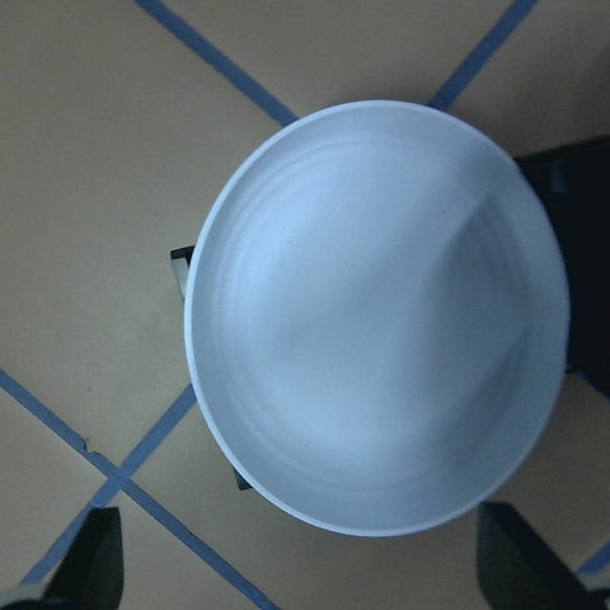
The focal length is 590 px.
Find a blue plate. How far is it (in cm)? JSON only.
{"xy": [374, 318], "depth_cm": 30.6}
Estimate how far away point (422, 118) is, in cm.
26.3
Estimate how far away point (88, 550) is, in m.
0.12
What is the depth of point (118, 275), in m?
0.35
